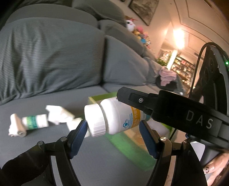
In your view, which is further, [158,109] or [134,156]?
[134,156]

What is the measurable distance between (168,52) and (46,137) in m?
4.712

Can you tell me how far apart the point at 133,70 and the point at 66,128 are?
62.1 centimetres

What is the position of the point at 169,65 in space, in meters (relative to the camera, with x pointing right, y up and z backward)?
(2.664, 1.522, -3.385)

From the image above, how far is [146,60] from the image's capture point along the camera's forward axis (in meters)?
0.990

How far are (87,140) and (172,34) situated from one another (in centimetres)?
436.0

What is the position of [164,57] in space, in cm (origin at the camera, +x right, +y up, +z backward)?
(242.0, 191.0, -337.8)

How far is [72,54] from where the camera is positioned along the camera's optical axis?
0.298 meters

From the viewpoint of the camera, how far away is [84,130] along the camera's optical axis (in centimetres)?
9.6

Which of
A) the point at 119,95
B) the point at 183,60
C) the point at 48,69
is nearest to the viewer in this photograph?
the point at 119,95

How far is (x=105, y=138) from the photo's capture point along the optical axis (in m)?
0.239

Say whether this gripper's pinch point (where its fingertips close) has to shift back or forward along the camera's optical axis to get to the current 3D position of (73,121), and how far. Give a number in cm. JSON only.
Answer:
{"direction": "forward", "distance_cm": 7.3}

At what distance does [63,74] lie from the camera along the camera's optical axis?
305 millimetres

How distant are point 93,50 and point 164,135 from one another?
0.480 m

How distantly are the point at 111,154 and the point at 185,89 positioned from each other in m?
1.488

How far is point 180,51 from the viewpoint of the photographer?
2.874 meters

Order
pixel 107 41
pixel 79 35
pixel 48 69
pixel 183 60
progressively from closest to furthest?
1. pixel 48 69
2. pixel 79 35
3. pixel 107 41
4. pixel 183 60

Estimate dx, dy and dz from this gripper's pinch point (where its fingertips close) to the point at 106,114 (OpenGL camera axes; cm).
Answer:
(-0.9, 1.6, 2.7)

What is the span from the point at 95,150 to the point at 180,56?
4749mm

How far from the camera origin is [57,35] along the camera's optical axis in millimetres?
220

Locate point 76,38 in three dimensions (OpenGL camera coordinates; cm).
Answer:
(-15.6, 25.0, -28.3)

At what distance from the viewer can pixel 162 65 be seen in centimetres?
162.1

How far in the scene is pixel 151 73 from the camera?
1063 mm

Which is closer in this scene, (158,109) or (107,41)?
(158,109)

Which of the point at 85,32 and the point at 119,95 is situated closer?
the point at 119,95

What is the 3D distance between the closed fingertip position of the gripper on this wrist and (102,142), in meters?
0.132

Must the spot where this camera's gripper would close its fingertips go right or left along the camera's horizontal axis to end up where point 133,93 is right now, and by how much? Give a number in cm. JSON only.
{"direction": "right", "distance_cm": 2.0}
